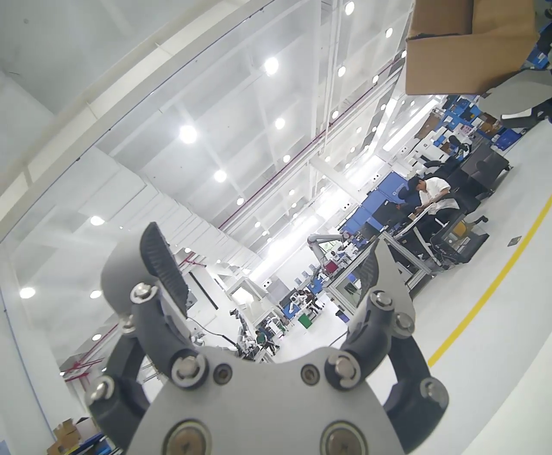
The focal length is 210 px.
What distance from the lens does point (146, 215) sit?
3508 millimetres
